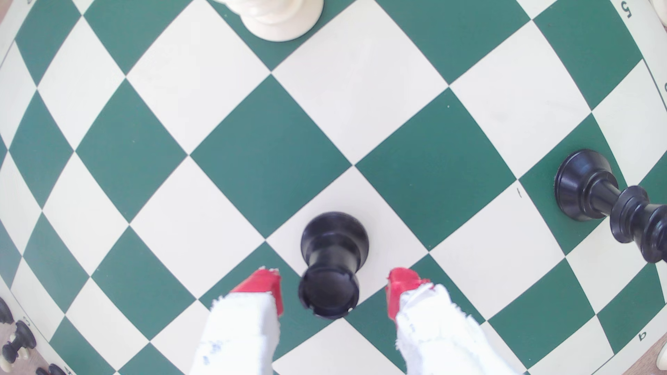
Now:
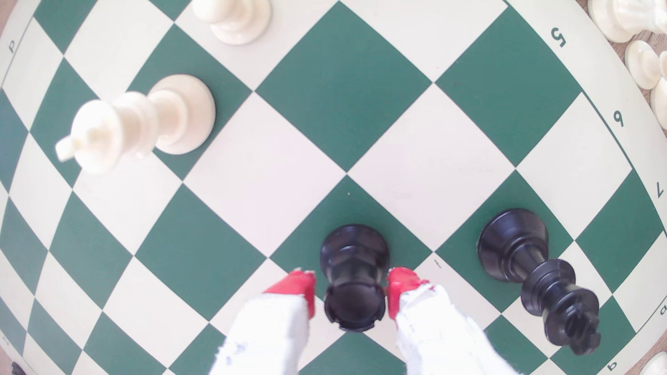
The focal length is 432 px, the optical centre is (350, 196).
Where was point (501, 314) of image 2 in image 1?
[565, 257]
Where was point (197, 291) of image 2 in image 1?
[261, 203]
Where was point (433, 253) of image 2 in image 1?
[516, 181]
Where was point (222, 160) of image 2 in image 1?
[321, 58]
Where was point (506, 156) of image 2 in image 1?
[585, 98]
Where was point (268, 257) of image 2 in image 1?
[352, 167]
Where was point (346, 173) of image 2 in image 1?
[447, 88]
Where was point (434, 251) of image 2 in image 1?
[517, 179]
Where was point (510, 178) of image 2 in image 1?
[585, 120]
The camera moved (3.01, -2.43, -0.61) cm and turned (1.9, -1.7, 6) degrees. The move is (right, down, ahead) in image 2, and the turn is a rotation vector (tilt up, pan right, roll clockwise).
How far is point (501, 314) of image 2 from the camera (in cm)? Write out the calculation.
Match in image 1: (565, 257)
Lens distortion: too large to triangulate
Depth ≈ 13.9 cm
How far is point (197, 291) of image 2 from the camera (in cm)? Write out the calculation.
Match in image 1: (261, 203)
Lens distortion: too large to triangulate
Depth ≈ 13.9 cm
